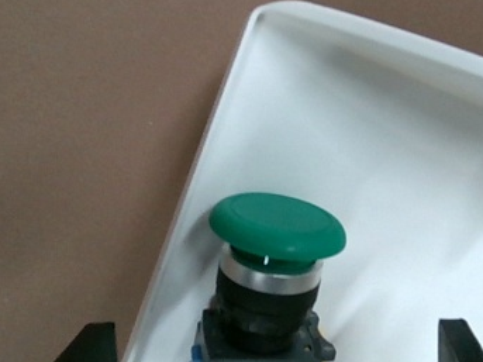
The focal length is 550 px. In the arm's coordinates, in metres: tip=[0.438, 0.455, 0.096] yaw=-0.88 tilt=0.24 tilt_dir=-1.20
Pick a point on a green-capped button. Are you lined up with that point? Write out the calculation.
Green-capped button: at (266, 328)
Where the gripper would land: (277, 330)
Error right in the image: about -0.005 m
Error up in the image: about 0.012 m
Image right, in the arm's axes = (cos(yaw), sin(yaw)) = (cos(-0.88), sin(-0.88)) = (0.637, -0.771)
Image up, in the arm's axes = (-sin(yaw), cos(yaw)) = (0.771, 0.637)
Move = error right * image right + error up * image up = -0.005 * (0.637, -0.771) + 0.012 * (0.771, 0.637) = (0.006, 0.011) m
New position = tip + move = (0.438, 0.455) + (0.006, 0.011) = (0.444, 0.466) m
Length of the move = sqrt(0.006^2 + 0.011^2) = 0.013 m
Lined up (within 0.02 m)? 0.013 < 0.02, so yes
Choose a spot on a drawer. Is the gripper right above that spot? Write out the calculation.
Drawer: at (449, 68)
Where the gripper would land: (277, 330)
Error right in the image: about 0.041 m
Error up in the image: about 0.079 m
Image right, in the arm's axes = (cos(yaw), sin(yaw)) = (cos(-0.88), sin(-0.88)) = (0.637, -0.771)
Image up, in the arm's axes = (-sin(yaw), cos(yaw)) = (0.771, 0.637)
Move = error right * image right + error up * image up = 0.041 * (0.637, -0.771) + 0.079 * (0.771, 0.637) = (0.087, 0.019) m
New position = tip + move = (0.438, 0.455) + (0.087, 0.019) = (0.525, 0.474) m
Length of the move = sqrt(0.087^2 + 0.019^2) = 0.089 m
Lined up (within 0.02 m)? 0.089 >= 0.02, so no
